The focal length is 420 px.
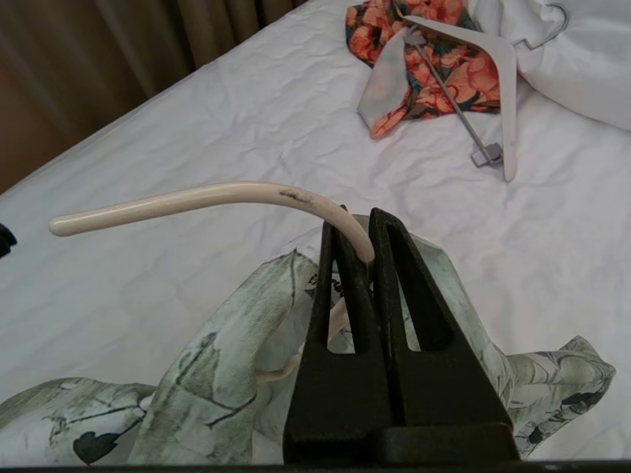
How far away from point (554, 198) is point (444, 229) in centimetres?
18.7

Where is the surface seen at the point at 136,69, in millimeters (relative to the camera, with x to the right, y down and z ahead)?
(-668, -625, 1588)

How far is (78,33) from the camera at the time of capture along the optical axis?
1.46 metres

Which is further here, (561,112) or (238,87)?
(238,87)

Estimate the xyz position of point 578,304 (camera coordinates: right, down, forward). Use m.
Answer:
(0.357, 0.092, 0.552)

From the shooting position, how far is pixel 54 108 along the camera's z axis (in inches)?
59.50

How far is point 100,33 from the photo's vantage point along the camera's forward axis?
1.50 metres

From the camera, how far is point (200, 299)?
61.0 cm

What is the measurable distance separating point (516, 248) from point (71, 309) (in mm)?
661

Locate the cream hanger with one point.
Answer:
(192, 196)

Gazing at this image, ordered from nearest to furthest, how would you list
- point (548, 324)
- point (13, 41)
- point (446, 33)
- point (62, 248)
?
point (548, 324) < point (62, 248) < point (446, 33) < point (13, 41)

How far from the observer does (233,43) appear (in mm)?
1618

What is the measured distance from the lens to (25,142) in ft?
4.98

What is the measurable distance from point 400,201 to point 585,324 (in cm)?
31.5

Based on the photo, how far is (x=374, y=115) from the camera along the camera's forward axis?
0.78 meters

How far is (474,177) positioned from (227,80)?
0.54m

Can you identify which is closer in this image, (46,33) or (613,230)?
(613,230)

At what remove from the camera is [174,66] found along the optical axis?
1.70 metres
